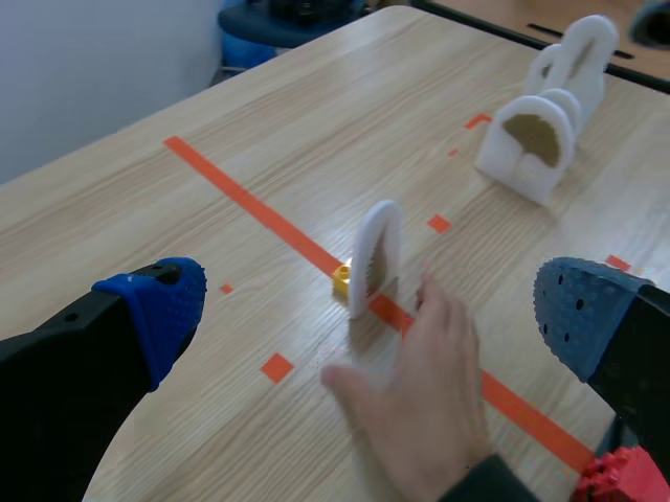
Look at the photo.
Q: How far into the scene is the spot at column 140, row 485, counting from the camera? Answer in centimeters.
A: 27.3
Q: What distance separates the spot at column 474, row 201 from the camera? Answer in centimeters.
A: 44.0
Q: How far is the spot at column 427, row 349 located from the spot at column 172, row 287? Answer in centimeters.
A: 20.9
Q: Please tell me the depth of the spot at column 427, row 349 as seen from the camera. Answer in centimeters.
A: 27.2
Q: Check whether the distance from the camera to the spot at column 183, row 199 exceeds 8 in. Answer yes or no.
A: Yes.
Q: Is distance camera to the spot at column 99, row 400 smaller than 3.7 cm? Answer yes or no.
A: No.
